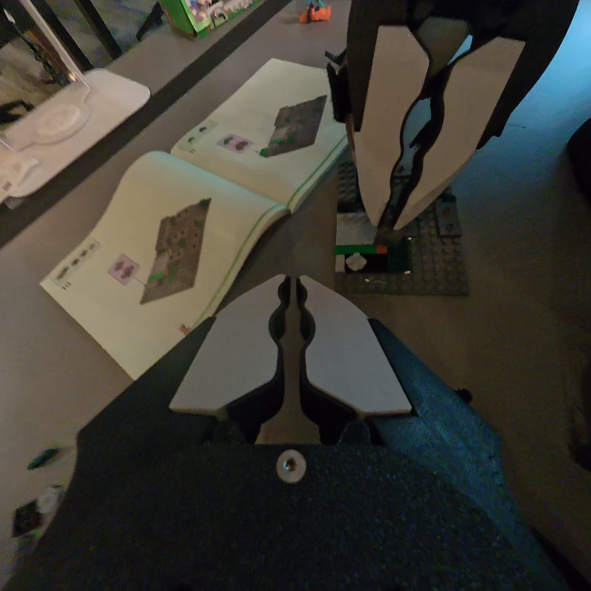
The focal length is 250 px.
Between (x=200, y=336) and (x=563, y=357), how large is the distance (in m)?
0.22

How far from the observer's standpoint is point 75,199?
28.6cm

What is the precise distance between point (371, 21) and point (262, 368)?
15.8 cm

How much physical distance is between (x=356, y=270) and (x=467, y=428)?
14.6cm

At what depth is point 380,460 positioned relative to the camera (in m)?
0.05

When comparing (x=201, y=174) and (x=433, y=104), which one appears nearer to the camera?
(x=433, y=104)

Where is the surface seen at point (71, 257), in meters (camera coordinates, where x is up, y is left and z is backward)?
(0.039, 0.228, -0.252)

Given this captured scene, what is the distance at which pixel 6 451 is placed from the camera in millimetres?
187

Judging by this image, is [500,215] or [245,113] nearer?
[500,215]

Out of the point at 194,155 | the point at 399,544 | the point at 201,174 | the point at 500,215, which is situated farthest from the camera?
the point at 194,155

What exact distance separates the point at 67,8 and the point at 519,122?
13.910 ft

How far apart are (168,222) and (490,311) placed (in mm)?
275

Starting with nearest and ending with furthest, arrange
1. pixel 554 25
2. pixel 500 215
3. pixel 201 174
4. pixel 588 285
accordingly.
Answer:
pixel 554 25 < pixel 588 285 < pixel 500 215 < pixel 201 174

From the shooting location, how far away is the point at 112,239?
9.86 inches

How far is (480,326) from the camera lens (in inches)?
6.76

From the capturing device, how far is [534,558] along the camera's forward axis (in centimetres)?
4.2

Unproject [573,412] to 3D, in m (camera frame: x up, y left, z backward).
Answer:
(-0.069, -0.164, -0.146)

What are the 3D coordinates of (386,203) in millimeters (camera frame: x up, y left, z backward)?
(56, -56, -151)

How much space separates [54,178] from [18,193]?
1.66 inches

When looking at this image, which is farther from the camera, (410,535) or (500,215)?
(500,215)

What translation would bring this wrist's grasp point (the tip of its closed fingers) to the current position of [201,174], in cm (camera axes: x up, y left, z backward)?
(11.1, 9.2, -10.3)

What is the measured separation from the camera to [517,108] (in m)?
0.24

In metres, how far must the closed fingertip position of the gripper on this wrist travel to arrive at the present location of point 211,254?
0.10

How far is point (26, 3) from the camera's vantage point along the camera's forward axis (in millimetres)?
286

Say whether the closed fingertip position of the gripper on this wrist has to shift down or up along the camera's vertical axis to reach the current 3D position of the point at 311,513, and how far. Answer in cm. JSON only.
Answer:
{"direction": "down", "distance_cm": 4.7}

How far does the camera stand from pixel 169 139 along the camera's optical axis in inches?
11.93

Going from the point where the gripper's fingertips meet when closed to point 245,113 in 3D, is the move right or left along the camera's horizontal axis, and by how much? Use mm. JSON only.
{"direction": "left", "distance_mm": 58}
